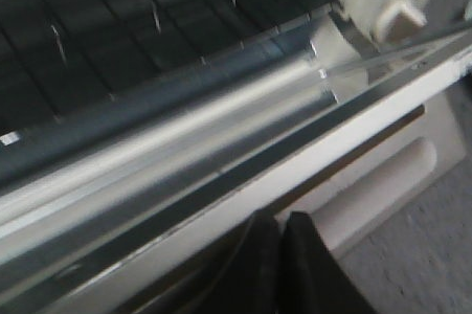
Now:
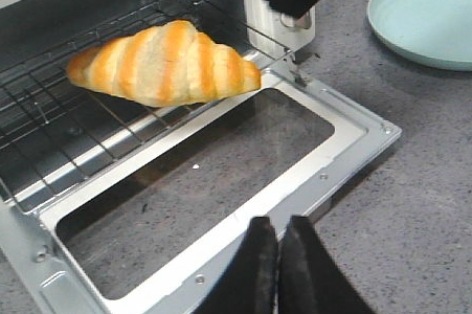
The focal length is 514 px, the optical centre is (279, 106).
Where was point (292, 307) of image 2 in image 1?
on the gripper
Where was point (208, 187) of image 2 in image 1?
hidden
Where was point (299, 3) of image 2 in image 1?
moved
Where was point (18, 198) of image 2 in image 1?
out of view
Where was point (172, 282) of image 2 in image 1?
out of view
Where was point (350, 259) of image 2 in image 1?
out of view
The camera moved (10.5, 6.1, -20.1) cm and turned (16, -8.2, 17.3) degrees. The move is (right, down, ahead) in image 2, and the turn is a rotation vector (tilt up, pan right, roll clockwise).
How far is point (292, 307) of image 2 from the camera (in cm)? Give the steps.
Same point in image 1: it moves with the camera, so can't triangulate
Depth by eye ~ 8.1 cm
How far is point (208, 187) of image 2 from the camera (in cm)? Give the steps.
Same point in image 1: hidden, so can't triangulate
Depth by eye ~ 42.7 cm
